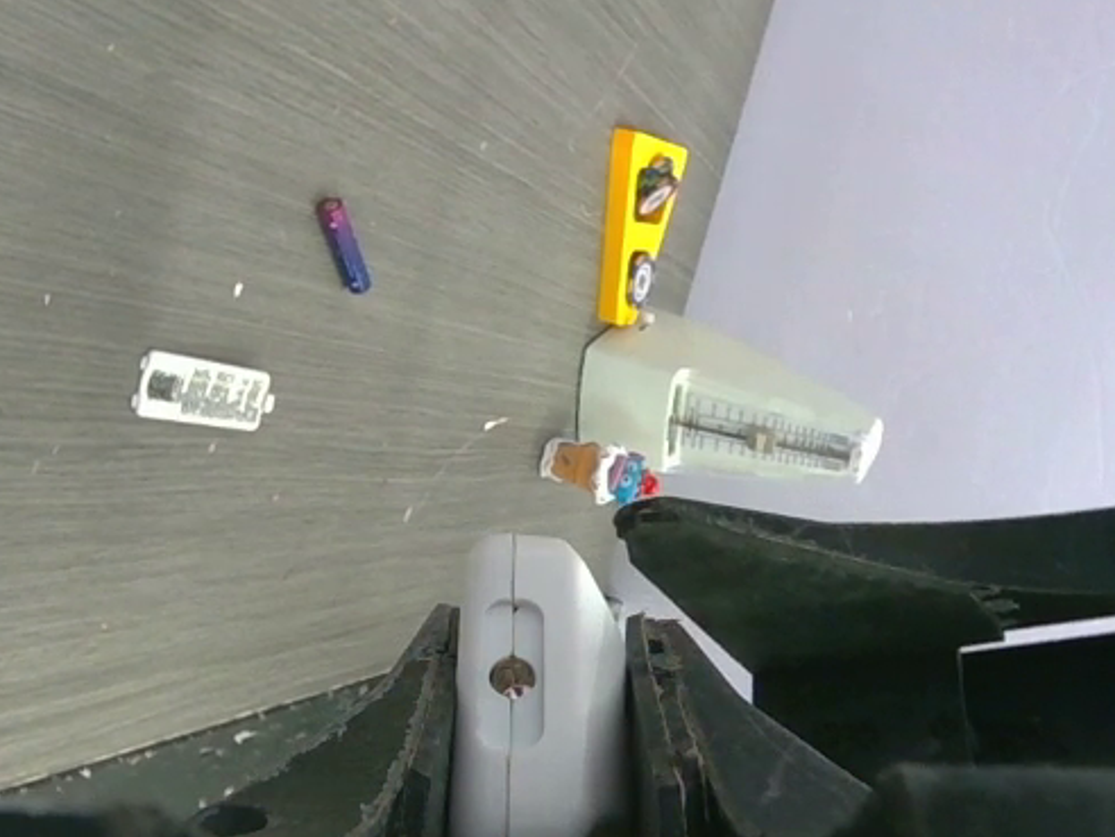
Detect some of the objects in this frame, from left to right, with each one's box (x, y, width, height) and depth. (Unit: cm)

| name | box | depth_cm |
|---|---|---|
| purple battery | [317, 197, 55, 98] | 39.9 |
| yellow plastic block | [598, 129, 91, 198] | 64.9 |

